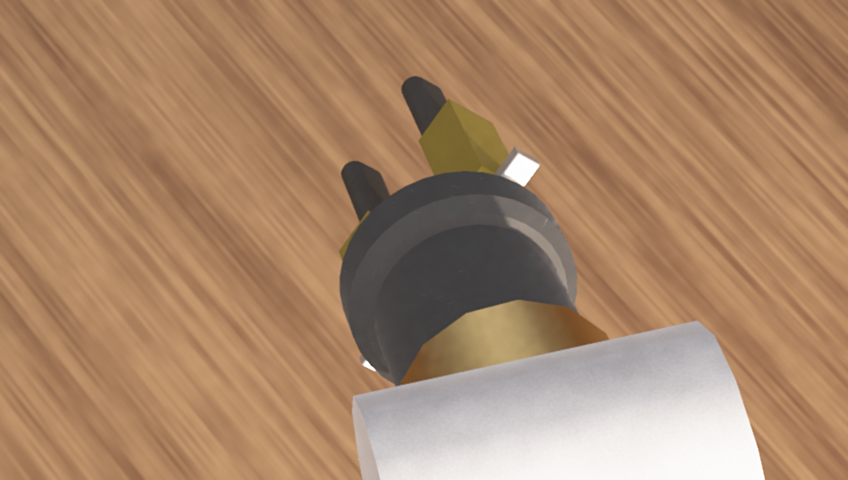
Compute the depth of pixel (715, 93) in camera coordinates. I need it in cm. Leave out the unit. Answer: 144.5
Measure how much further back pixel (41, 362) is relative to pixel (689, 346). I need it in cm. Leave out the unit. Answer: 48.3
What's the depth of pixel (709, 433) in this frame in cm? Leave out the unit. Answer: 87.2
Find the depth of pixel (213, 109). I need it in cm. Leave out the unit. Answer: 144.5
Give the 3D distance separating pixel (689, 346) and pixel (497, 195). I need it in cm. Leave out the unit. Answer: 14.2
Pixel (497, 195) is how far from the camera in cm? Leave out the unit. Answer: 101.7
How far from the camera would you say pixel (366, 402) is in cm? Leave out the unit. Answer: 89.9
